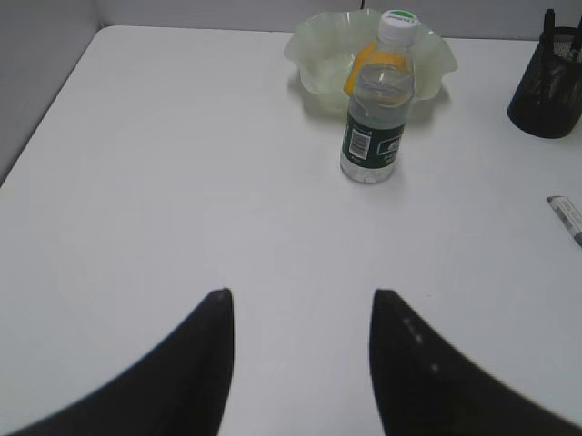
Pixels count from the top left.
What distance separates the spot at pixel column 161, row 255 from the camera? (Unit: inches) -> The depth is 16.2 inches.
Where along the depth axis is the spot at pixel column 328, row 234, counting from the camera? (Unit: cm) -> About 43.2 centimetres from the camera.
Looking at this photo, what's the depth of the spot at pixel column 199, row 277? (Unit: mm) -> The spot at pixel column 199, row 277 sits about 396 millimetres away.
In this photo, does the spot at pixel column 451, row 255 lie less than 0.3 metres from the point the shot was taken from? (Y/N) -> N
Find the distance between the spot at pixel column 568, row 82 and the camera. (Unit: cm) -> Somewhere near 48.7 centimetres.
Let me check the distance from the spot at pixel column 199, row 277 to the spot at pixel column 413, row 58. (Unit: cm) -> 41.1 centimetres or so.
